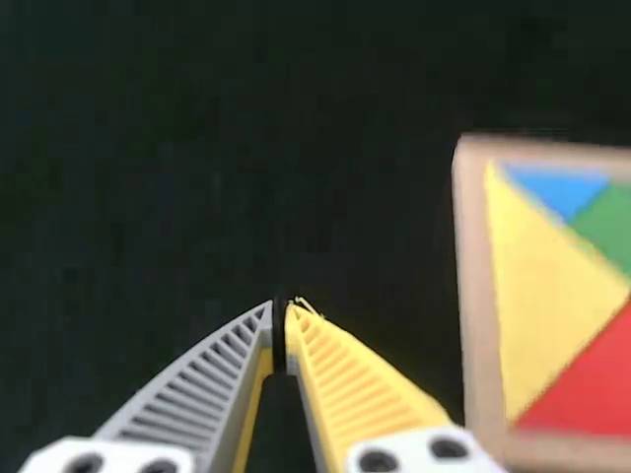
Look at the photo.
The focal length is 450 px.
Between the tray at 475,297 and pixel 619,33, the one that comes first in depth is the tray at 475,297.
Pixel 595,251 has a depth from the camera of 6.4 inches.
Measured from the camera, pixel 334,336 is 4.3 inches away.
